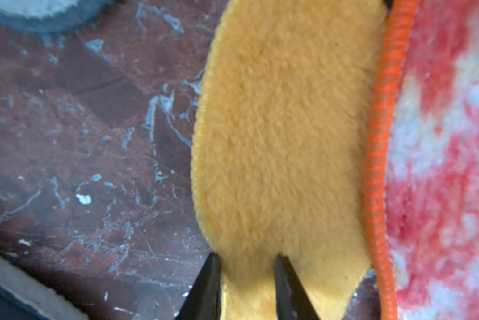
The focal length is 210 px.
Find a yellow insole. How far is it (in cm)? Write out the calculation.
Position in the image: (284, 122)
Edge pixels: (193, 140), (365, 151)
Span in the image = √((365 - 193)² + (151 - 140)²) = 172 px
Real span ≈ 6.3 cm
Depth = focal length × real span / span in the image = 210 × 6.3 / 172 = 7.7 cm
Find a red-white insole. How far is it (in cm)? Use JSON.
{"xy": [467, 153], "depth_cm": 7.2}
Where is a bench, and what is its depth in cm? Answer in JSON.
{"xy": [66, 153], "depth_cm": 8.5}
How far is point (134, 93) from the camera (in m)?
0.077
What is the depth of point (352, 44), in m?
0.068
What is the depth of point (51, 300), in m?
0.100
